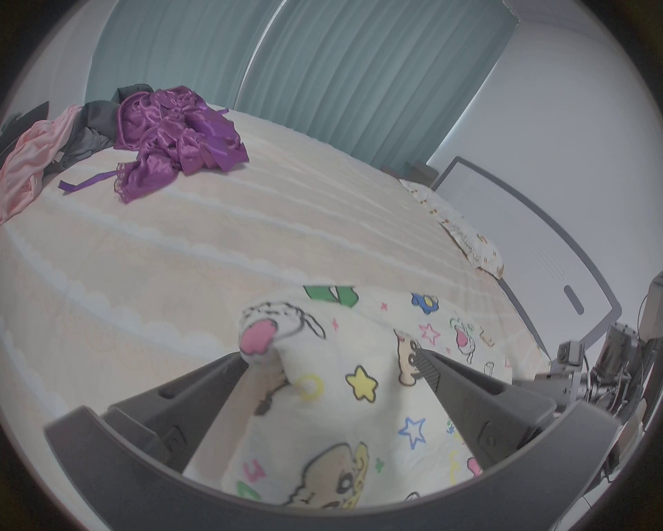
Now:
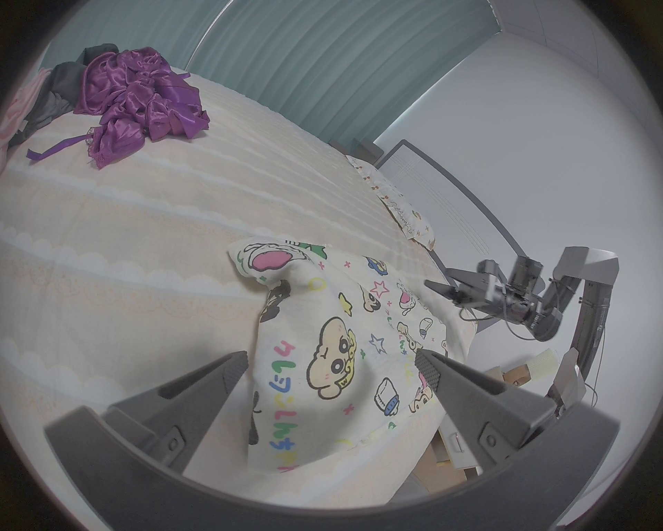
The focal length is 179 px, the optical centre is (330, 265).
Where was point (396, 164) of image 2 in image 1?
[453, 183]
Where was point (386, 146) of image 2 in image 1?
[440, 166]
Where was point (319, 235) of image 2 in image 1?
[367, 274]
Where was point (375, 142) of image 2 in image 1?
[428, 163]
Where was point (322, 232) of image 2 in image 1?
[371, 270]
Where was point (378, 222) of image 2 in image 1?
[439, 251]
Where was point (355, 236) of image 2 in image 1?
[413, 272]
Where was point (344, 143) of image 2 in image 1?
[397, 168]
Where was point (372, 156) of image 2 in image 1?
[426, 177]
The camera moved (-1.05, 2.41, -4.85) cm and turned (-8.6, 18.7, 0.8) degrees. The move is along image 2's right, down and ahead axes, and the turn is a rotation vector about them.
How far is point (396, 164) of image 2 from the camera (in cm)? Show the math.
Match in image 1: (453, 183)
Lens distortion: too large to triangulate
Depth by eye ≈ 132.2 cm
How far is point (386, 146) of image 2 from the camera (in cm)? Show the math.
Match in image 1: (440, 166)
Lens distortion: too large to triangulate
Depth by eye ≈ 141.8 cm
